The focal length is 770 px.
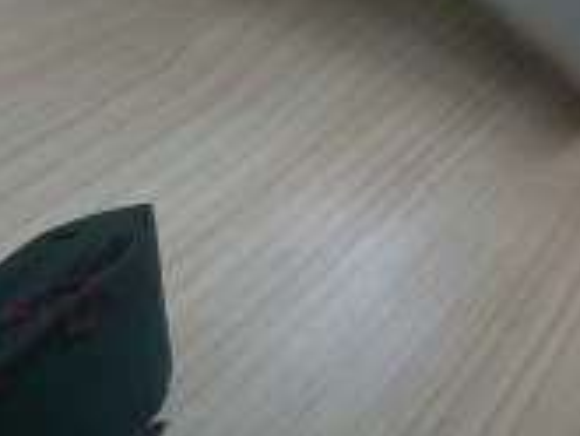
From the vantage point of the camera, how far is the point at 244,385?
14.4 centimetres

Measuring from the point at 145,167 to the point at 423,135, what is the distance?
64mm

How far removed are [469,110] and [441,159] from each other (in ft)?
0.064

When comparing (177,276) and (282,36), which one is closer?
(177,276)

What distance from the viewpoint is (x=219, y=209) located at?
173 mm

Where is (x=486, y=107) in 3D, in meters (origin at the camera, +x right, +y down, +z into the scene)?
(0.050, -0.028, 0.189)

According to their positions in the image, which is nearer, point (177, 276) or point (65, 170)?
point (177, 276)

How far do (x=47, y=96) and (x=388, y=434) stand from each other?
0.119 meters

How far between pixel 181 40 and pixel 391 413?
0.393ft

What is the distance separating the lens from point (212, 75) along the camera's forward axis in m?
0.202

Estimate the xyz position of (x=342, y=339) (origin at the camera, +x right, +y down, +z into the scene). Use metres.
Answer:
(0.011, 0.023, 0.149)

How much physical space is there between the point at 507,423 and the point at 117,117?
116 millimetres

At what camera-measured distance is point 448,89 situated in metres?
0.193

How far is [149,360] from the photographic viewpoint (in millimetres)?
84

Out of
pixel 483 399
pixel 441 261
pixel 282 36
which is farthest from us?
pixel 282 36

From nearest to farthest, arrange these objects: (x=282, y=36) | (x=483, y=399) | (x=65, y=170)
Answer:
(x=483, y=399) < (x=65, y=170) < (x=282, y=36)

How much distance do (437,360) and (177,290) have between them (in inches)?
2.11

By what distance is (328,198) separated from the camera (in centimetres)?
17.3

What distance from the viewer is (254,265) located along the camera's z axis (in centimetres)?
16.2

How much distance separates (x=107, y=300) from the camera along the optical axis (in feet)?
0.254

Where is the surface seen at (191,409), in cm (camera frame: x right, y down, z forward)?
(-1.7, 3.4, 14.2)

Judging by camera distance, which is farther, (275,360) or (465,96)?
(465,96)

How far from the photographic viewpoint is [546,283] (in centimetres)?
15.3
